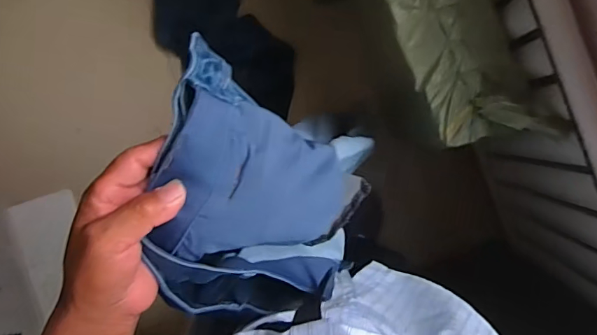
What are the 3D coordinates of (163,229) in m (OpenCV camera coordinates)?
(-0.102, 0.047, 0.345)

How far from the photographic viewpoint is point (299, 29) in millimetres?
1420

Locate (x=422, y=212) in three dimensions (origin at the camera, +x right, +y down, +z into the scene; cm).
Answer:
(39.6, 14.5, 147.0)

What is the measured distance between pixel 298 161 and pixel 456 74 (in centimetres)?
46.6

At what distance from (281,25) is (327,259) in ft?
3.406

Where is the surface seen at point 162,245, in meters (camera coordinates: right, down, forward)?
(-0.105, 0.060, 0.352)

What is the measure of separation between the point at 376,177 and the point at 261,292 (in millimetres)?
978

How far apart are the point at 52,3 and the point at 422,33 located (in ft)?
5.398

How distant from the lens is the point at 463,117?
0.774 metres

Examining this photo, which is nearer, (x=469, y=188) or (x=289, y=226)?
(x=289, y=226)

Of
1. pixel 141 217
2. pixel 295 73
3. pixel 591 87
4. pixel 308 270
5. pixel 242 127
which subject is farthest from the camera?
pixel 295 73

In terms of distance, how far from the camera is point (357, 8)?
1313 mm

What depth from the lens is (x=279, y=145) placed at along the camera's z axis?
0.401 m

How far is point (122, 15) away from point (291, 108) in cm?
103.2

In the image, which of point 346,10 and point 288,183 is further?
point 346,10

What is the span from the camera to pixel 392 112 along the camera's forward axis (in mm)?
1417

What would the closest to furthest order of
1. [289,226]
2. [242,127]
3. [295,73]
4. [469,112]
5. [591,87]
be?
[242,127] → [289,226] → [591,87] → [469,112] → [295,73]

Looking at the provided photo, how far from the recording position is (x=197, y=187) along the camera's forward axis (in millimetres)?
347

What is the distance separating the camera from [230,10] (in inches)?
55.82

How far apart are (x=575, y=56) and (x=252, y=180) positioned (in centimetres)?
52.1

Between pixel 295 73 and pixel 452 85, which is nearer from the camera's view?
pixel 452 85

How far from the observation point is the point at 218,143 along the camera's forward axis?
1.165 feet

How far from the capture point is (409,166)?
4.787 feet
